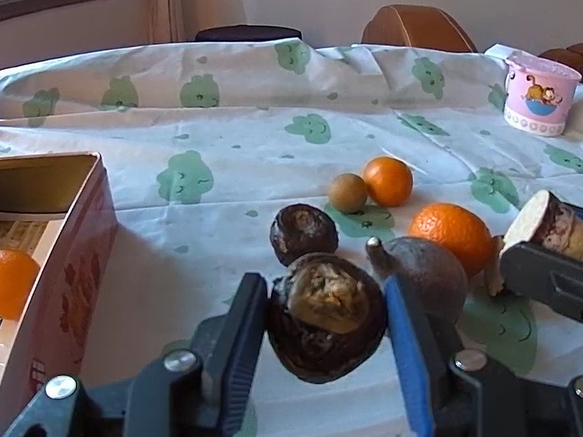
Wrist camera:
Suppose the image is mirrored top-to-bottom; is the dark fruit located at (328, 318) then positioned lower in it than the small fruit located at (390, 181)?
Answer:
no
For a time-of-flight sensor at the lens, would the small fruit located at (390, 181) or the dark fruit located at (328, 318) return its echo earlier? Answer the dark fruit located at (328, 318) or the small fruit located at (390, 181).
Answer:
the dark fruit
